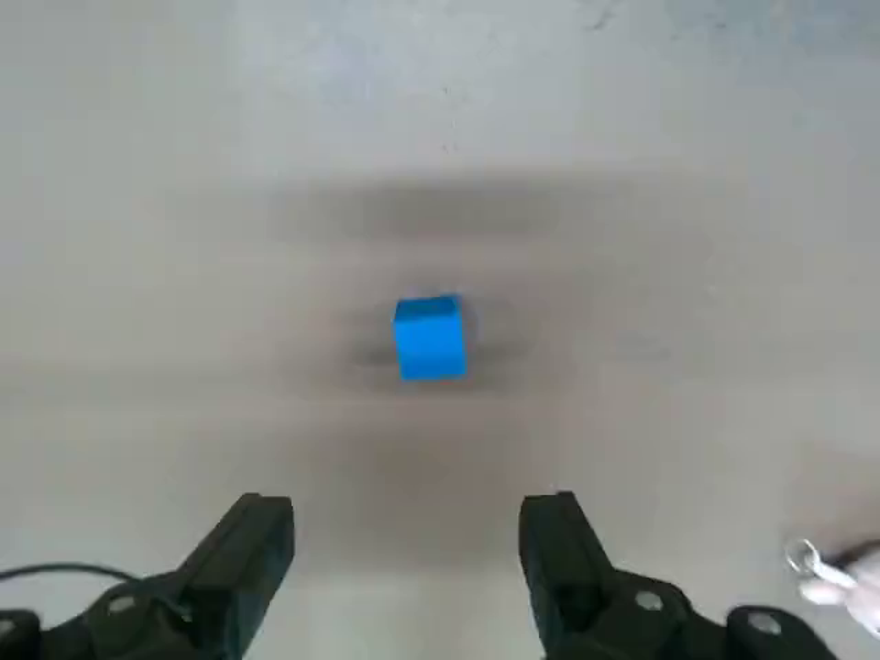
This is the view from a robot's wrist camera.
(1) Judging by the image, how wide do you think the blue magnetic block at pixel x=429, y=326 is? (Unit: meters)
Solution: 0.036 meters
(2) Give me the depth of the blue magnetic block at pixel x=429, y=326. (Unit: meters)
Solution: 0.282 meters
